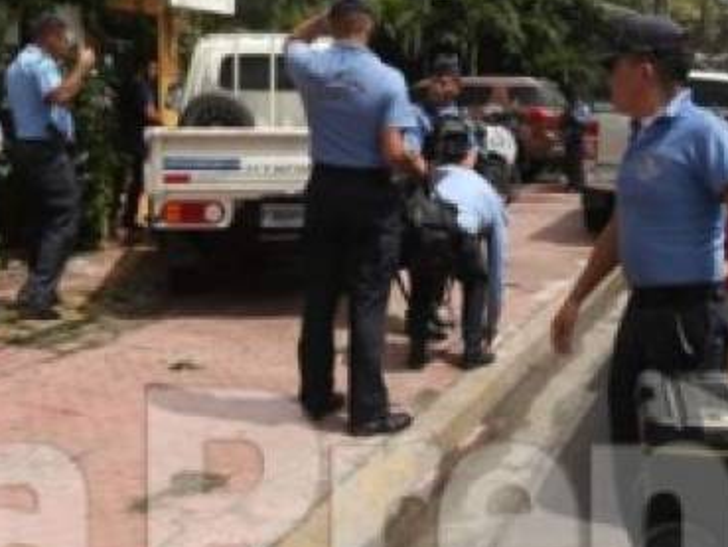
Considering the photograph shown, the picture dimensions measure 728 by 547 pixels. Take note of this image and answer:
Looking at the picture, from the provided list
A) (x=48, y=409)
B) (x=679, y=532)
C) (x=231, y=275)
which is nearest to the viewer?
(x=679, y=532)

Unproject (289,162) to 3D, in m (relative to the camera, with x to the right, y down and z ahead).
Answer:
(-0.47, -0.70, 7.84)

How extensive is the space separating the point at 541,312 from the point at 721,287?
16.4ft

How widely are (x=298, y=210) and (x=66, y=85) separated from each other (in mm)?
1634

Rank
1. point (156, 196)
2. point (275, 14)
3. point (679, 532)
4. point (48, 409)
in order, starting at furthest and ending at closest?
point (275, 14)
point (156, 196)
point (48, 409)
point (679, 532)

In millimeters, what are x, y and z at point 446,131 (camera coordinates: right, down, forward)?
(521, -888, 7639)

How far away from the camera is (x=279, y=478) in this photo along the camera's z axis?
492 cm

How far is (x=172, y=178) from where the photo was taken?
25.7 ft

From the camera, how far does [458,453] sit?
565cm

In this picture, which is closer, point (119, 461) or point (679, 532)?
point (679, 532)

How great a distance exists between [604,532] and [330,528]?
107 centimetres

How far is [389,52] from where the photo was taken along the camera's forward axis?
23504 millimetres

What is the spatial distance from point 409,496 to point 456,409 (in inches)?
44.9

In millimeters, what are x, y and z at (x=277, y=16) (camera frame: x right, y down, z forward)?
(-2116, -6342, 30410)

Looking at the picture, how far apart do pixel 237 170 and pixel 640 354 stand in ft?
15.2

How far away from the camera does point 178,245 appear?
874 cm

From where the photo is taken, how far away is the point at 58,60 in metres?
7.74

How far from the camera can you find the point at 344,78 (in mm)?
5235

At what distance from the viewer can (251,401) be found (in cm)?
603

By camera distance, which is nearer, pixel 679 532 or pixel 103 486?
pixel 679 532

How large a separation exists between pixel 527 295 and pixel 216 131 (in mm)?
2813

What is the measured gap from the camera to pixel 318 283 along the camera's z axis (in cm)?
542

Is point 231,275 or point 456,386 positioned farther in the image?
point 231,275
